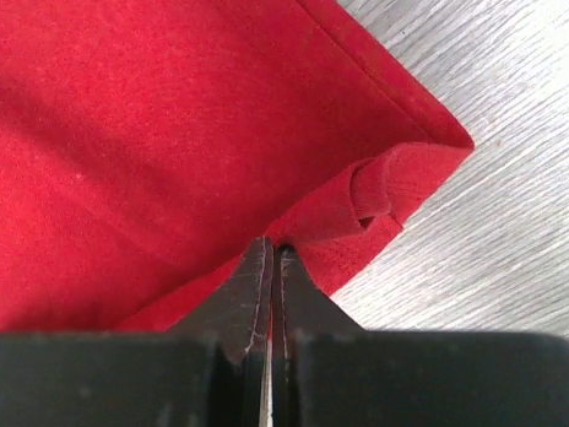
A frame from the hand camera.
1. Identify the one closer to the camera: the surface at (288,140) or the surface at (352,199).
surface at (352,199)
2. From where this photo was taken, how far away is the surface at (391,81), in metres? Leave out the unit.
0.178
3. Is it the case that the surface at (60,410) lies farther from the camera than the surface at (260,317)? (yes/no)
No.
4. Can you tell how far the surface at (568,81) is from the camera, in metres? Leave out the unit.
0.166
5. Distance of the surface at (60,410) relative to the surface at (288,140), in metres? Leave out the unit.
0.173
